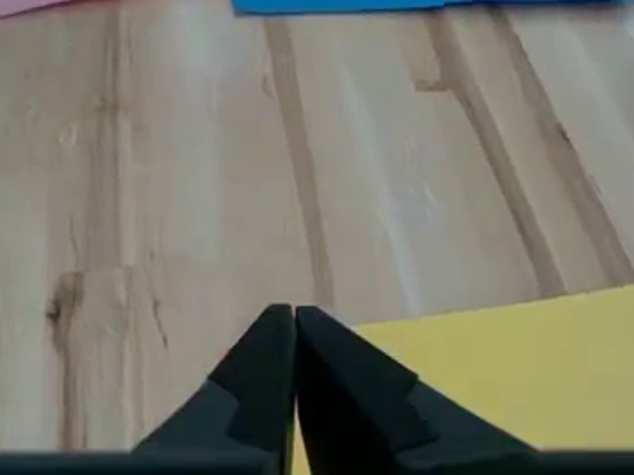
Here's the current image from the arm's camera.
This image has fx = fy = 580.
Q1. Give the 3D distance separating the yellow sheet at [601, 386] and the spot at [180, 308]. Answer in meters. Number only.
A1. 0.206

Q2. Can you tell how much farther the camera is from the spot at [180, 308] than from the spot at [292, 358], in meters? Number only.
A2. 0.188

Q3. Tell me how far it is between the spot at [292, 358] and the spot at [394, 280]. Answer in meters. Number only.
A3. 0.223

